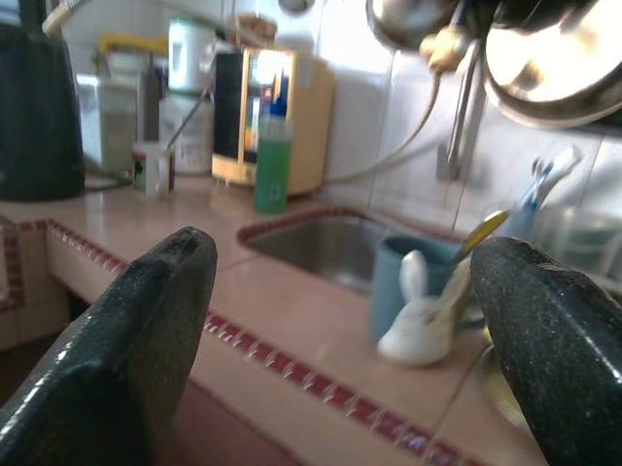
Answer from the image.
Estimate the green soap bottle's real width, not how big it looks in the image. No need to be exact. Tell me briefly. Maybe 6 cm.
